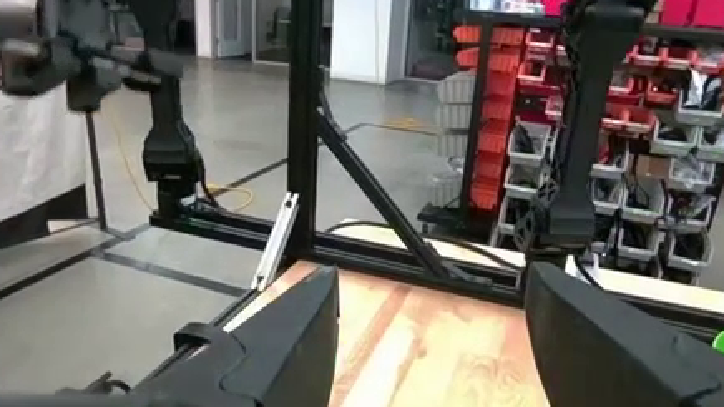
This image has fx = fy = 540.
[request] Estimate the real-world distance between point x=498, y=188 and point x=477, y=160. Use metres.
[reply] 0.20 m
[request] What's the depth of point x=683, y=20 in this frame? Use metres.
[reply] 2.04 m
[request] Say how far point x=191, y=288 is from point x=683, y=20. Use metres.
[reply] 2.42 m
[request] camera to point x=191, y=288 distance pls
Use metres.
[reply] 2.58 m
